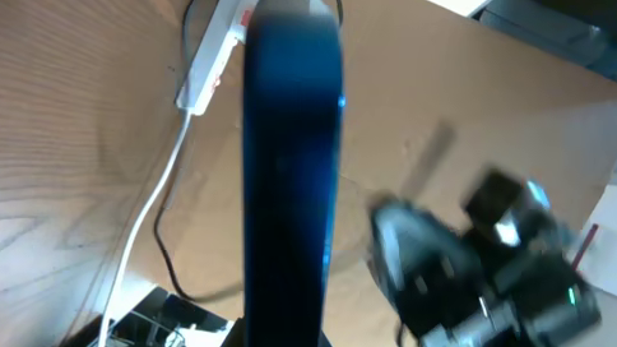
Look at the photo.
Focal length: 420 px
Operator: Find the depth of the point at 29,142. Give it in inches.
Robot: Approximately 9.9 inches.
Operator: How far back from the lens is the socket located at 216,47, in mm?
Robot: Roughly 473 millimeters.
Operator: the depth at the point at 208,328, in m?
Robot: Approximately 2.983 meters.
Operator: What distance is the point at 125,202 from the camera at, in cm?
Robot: 46.8 centimeters from the camera.
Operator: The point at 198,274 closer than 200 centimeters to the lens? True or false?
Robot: True
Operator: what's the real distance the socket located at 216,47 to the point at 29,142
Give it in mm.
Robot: Roughly 264 millimeters in a straight line.
